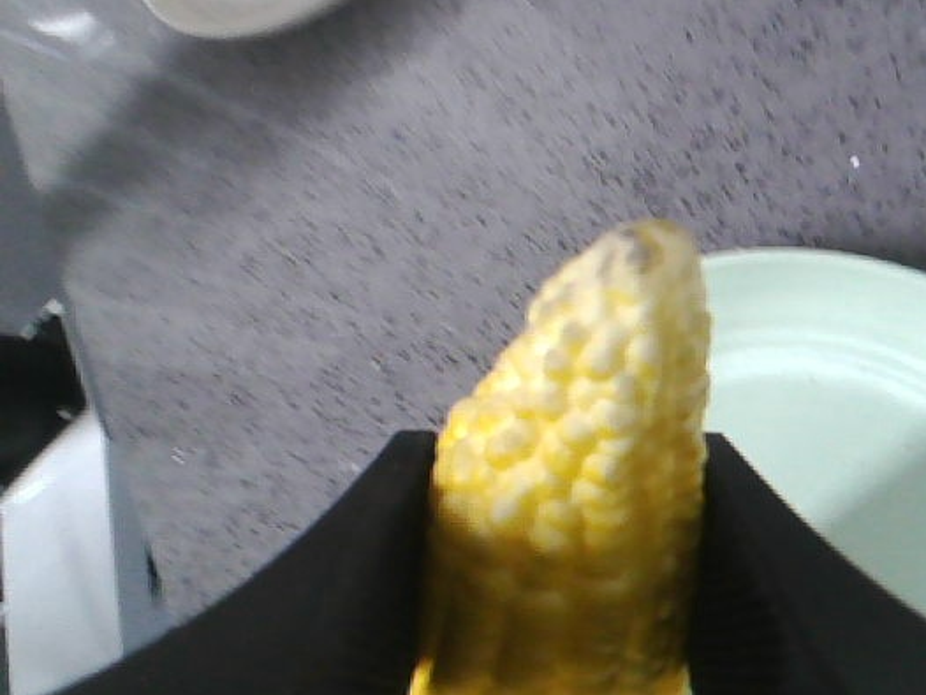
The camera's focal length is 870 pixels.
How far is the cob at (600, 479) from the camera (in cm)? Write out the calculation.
Physical size ≈ 3.1 cm
Edge pixels: (436, 466), (701, 488)
Apparent size = √((701 − 436)² + (488 − 466)²) = 266 px
Depth = focal length × physical size / apparent size = 870 × 3.1 / 266 = 10.1 cm
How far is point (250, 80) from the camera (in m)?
0.374
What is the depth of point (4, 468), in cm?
48.6
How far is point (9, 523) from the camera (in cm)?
49.6
